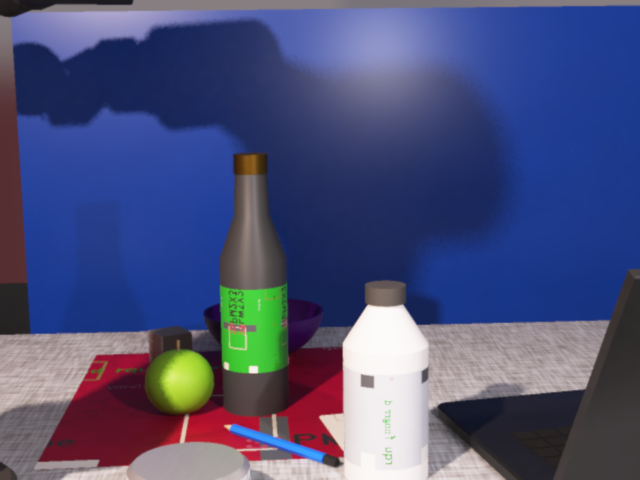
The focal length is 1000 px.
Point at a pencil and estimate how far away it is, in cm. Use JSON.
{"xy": [284, 445], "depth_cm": 80.5}
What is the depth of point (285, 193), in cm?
137.8
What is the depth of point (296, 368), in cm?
103.7
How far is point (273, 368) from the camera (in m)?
0.89
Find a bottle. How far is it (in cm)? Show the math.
Location: (253, 299)
Edges: (249, 153), (256, 416)
Size in pixels = √((256 - 249)² + (416 - 153)²) = 263 px
True size ≈ 23.3 cm
Depth = focal length · true size / size in pixels = 1000 · 23.3 / 263 = 88.6 cm
